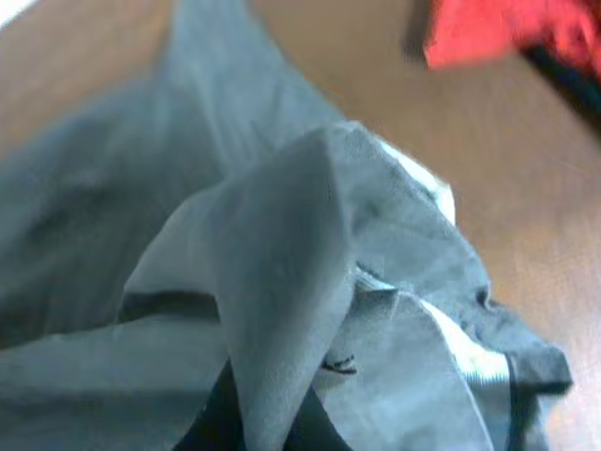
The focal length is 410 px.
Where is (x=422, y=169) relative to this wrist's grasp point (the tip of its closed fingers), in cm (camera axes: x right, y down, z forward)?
(8.7, -7.0, 17.5)

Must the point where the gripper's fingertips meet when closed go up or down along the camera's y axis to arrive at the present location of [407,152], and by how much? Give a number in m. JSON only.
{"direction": "up", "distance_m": 0.082}

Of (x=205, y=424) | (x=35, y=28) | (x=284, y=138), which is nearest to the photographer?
(x=205, y=424)

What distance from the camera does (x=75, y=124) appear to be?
32.2cm

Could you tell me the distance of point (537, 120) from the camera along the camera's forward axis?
259 millimetres

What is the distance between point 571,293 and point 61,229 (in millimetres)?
336

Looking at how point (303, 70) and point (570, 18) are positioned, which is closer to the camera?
point (570, 18)

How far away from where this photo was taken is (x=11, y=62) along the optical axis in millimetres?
384

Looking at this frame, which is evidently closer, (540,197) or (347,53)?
(540,197)

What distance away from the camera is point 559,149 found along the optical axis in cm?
25.3

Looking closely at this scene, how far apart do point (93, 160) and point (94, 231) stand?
0.060 m

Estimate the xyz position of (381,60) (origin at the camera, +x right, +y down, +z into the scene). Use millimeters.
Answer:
(56, -115, 290)

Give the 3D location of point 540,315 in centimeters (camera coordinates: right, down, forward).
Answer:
(13.3, 5.0, 23.9)

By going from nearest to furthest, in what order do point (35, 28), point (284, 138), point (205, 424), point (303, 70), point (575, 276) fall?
point (205, 424) → point (575, 276) → point (284, 138) → point (303, 70) → point (35, 28)

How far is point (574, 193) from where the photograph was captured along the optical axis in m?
0.247

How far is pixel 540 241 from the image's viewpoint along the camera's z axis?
0.807 feet

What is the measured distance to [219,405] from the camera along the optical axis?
6.5 cm

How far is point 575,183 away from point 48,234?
0.355 meters

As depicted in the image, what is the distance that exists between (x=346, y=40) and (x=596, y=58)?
14.9 cm

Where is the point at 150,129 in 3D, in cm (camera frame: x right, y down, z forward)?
(-11.6, -7.4, 30.5)

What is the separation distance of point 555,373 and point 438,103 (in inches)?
6.74

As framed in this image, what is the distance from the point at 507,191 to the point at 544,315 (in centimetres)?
7.3

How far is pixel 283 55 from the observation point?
1.014 ft

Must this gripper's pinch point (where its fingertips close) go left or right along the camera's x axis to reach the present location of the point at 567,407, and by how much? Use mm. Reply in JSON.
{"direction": "right", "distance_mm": 150}

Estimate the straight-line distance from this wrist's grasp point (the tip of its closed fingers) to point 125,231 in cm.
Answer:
21.9

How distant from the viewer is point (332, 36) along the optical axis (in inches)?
11.91

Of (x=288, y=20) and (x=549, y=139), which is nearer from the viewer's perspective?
(x=549, y=139)
